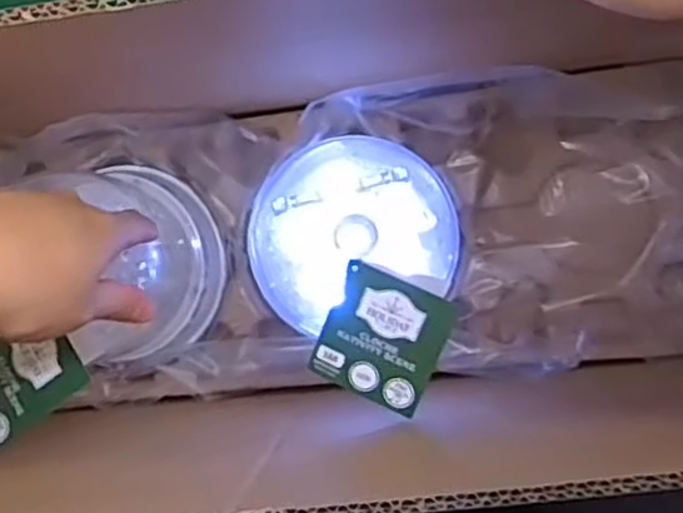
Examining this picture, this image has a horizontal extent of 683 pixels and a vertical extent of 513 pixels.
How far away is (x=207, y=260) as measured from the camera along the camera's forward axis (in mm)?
614

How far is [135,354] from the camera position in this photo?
61.7 centimetres

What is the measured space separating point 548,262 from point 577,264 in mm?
20

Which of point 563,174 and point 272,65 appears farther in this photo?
point 272,65

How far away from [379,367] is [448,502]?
15.5 cm

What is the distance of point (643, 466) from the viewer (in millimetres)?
397

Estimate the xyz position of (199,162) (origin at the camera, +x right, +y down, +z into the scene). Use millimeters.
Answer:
(-106, -71, 618)

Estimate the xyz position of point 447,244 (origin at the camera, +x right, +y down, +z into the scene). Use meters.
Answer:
(0.073, -0.009, 0.594)

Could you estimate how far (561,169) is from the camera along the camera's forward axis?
2.080ft

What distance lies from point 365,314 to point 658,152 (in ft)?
0.934

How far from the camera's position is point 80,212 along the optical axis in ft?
1.193

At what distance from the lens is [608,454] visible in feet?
1.363

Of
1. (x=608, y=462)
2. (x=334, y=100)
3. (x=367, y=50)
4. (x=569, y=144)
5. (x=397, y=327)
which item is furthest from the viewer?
(x=367, y=50)

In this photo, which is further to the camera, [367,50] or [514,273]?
[367,50]

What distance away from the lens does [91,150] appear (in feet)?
2.064

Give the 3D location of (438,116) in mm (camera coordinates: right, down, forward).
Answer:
(71, -103, 620)

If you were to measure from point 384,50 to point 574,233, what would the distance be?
0.730ft

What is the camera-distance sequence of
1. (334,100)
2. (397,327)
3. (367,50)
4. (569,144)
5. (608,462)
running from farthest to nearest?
(367,50), (569,144), (334,100), (397,327), (608,462)

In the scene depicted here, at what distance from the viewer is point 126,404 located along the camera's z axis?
0.602 meters

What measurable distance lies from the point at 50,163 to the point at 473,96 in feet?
1.044

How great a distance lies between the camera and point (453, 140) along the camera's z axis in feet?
2.033

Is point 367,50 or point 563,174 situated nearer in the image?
point 563,174

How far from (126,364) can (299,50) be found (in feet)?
1.043
